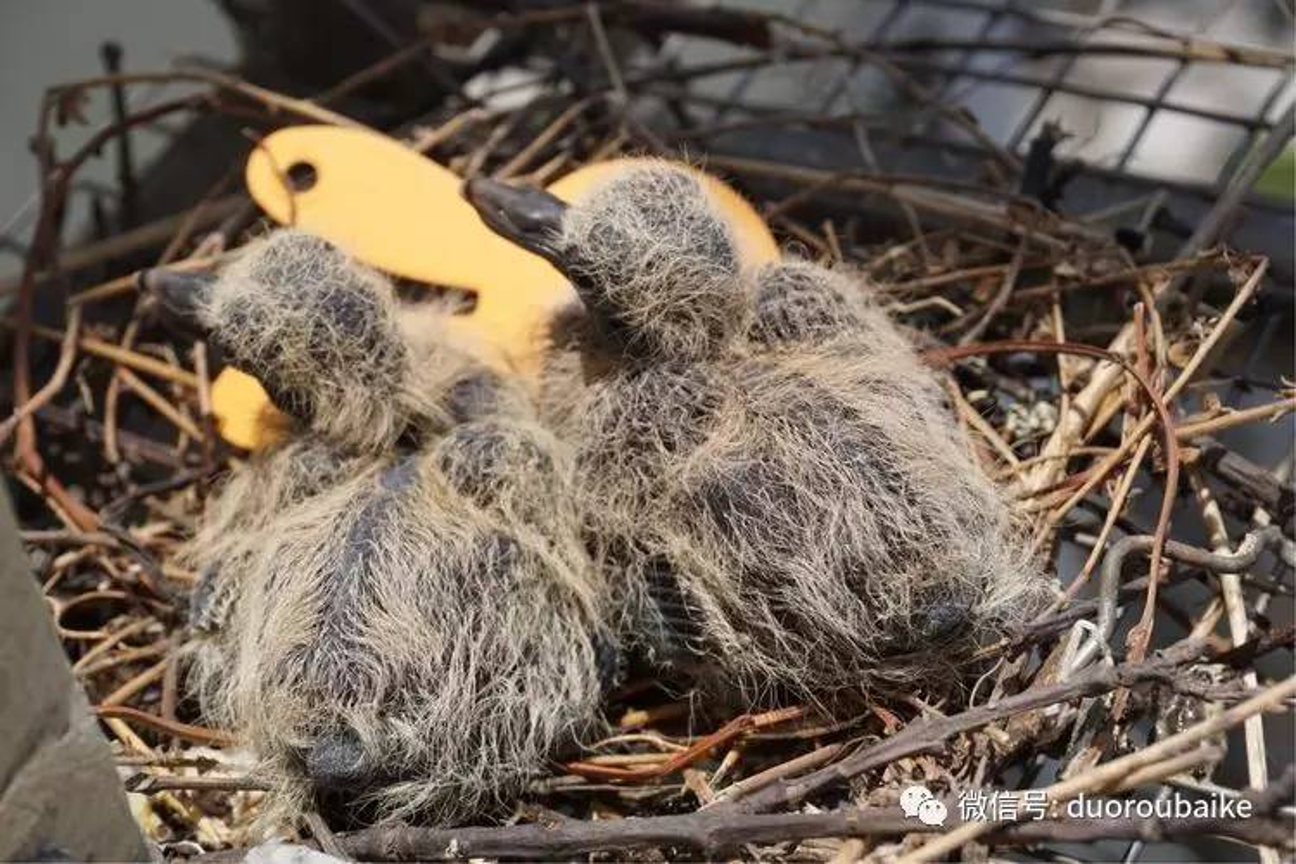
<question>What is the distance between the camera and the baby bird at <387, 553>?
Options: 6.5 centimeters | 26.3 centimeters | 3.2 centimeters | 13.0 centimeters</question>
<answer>26.3 centimeters</answer>
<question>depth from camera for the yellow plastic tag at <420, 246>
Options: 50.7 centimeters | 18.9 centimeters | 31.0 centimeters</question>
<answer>31.0 centimeters</answer>
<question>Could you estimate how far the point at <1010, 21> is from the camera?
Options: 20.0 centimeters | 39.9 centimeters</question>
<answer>39.9 centimeters</answer>
